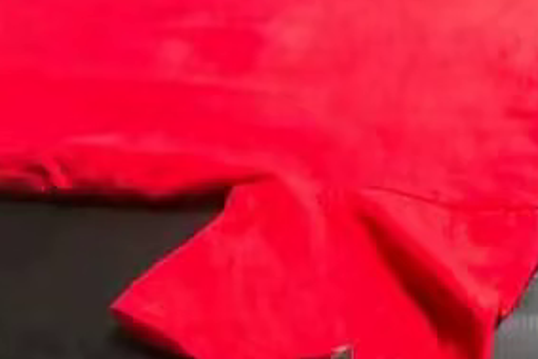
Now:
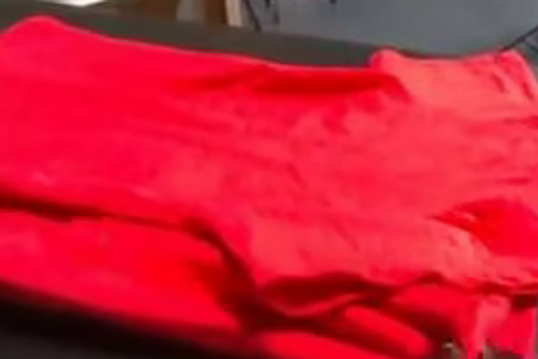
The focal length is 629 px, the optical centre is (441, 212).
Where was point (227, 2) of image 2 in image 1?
out of view
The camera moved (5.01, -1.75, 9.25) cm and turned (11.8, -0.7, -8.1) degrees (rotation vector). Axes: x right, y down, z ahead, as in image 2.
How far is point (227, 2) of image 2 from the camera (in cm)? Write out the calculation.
Match in image 1: out of view, so can't triangulate
Depth ≈ 110.1 cm
